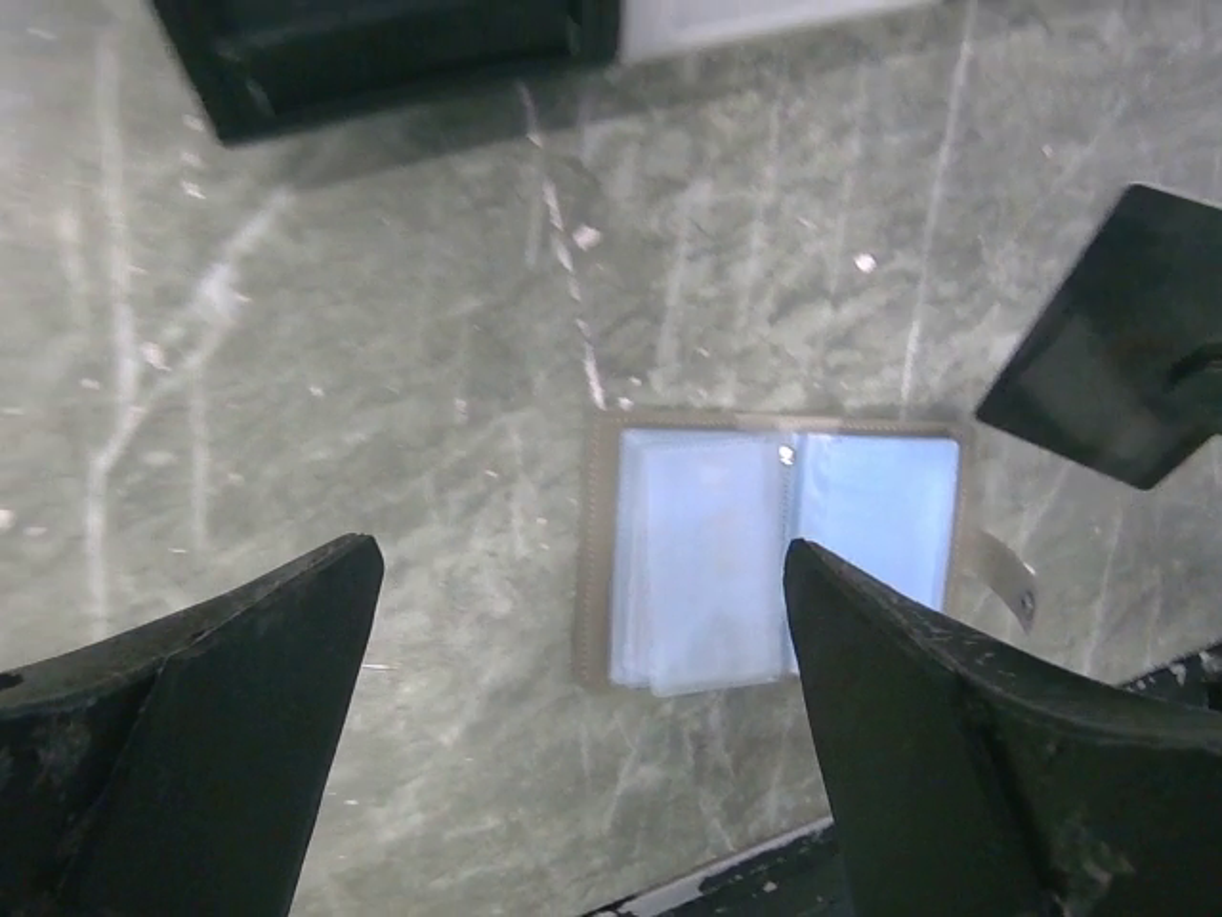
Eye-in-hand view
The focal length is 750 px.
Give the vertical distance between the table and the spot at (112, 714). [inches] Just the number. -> 7.2
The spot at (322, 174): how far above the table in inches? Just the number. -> 0.0
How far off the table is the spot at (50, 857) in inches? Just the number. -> 7.5
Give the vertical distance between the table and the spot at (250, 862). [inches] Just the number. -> 6.2
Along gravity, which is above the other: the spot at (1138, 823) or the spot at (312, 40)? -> spot at (1138, 823)
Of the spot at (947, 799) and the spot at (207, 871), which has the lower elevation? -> spot at (207, 871)
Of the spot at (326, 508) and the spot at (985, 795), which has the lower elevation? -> spot at (326, 508)
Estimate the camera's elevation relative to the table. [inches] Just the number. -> 10.4
